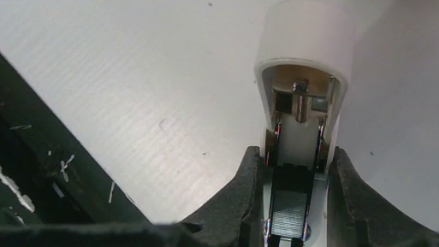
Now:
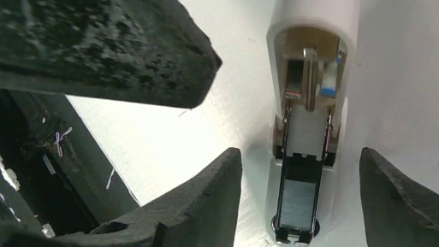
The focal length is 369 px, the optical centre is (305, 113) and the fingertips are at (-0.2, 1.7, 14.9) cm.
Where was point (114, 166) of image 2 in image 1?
[114, 180]
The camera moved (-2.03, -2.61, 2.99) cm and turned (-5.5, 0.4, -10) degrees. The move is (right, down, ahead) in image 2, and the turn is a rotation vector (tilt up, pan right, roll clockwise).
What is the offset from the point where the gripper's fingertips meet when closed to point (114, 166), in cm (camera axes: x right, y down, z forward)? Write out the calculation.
Match in image 1: (114, 180)
Lens distortion: small
With the camera's turn undone = (114, 180) rotated by (5.5, -0.4, 10) degrees = (107, 110)
Shift in y = 110 - 166 = -56 px
Pixels from centre = 110 - 113 = -3 px
Depth = (focal length * move down - pixels from centre * move ahead) / shift = (369 * (-2.61) - (-3) * 2.99) / (-56) = (-963.09 - (-8.97)) / (-56) = -954.12 / (-56) = 17.0 cm
Right of the camera = (x - centre x) * depth / focal length = (114 - 305) * 17.0 / 369 = -8.8 cm
Down from the camera = (y - centre y) * depth / focal length = (166 - 113) * 17.0 / 369 = 2.4 cm
Offset = (right, down, depth) - fingertips = (-8.8, 2.4, 17.0) - (-0.2, 1.7, 14.9) = (-8.6, 0.7, 2.1) cm
Is that point where the fingertips would close? no
